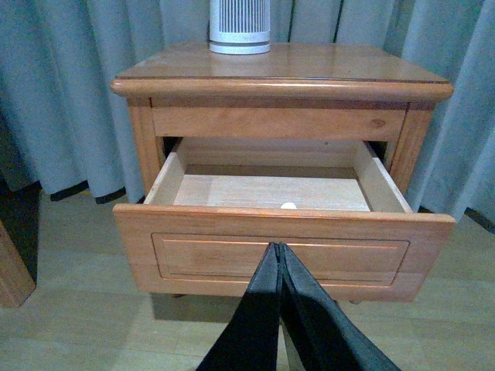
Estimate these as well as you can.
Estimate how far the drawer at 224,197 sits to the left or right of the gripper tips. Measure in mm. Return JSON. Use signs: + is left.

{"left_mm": 48}

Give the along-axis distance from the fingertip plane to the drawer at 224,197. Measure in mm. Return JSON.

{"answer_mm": 387}

